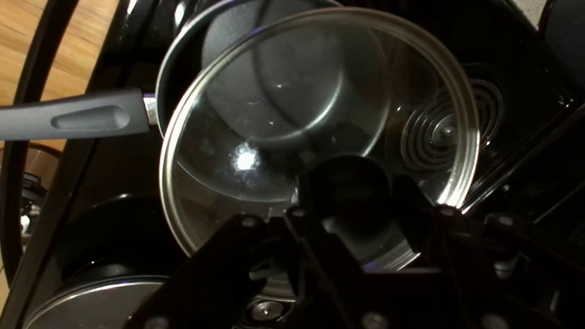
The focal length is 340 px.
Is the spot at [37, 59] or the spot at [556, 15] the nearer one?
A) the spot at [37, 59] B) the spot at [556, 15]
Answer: A)
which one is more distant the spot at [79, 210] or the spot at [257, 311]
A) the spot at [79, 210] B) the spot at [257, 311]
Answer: B)
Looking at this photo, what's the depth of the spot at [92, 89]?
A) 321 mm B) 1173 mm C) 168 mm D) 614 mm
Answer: A)
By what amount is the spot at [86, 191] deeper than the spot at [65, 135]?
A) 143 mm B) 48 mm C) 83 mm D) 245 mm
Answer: A)
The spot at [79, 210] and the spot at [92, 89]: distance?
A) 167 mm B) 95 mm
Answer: A)
